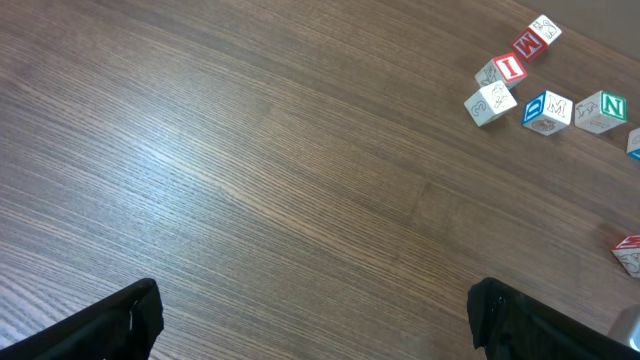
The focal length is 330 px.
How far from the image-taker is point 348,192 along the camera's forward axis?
296 mm

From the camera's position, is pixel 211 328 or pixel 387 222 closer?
pixel 211 328

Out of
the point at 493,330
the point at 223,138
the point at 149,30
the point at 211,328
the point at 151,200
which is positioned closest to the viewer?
the point at 493,330

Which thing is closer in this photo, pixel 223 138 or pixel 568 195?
pixel 223 138

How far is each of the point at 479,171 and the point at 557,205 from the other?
0.09 meters

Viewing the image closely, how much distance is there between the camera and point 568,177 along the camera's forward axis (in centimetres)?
33.8

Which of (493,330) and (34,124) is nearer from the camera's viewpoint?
(493,330)

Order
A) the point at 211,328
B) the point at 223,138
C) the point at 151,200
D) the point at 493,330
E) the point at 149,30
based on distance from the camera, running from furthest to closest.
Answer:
the point at 149,30
the point at 223,138
the point at 151,200
the point at 211,328
the point at 493,330

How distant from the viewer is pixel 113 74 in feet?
0.97

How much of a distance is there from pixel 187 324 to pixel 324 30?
1.011ft

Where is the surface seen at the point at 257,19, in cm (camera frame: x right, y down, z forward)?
(-6.6, -16.9, 33.9)

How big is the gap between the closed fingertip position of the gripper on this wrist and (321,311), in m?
0.18

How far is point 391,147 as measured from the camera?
317mm

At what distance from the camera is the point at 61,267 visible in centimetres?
24.4

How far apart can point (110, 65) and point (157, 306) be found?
0.949 ft

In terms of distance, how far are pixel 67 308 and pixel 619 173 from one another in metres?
0.54

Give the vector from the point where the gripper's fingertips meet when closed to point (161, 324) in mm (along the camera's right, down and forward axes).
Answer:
(-47, 10, 2)

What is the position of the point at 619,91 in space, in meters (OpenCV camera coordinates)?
(0.360, -0.108, 0.387)

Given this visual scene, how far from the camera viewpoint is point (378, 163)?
31.0 cm

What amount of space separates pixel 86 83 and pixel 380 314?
329 mm

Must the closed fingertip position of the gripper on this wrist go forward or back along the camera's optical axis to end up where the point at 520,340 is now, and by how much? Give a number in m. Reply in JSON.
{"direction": "back", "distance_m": 0.018}

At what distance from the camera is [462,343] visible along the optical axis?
27.1 centimetres

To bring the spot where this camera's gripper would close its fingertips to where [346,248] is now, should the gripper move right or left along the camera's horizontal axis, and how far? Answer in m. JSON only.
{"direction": "right", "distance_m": 0.024}

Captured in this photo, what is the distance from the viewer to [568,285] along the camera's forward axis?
11.87 inches

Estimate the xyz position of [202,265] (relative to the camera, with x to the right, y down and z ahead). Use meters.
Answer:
(-0.094, 0.068, 0.259)

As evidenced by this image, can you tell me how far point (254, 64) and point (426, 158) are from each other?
194mm

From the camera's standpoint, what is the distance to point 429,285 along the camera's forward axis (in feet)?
0.93
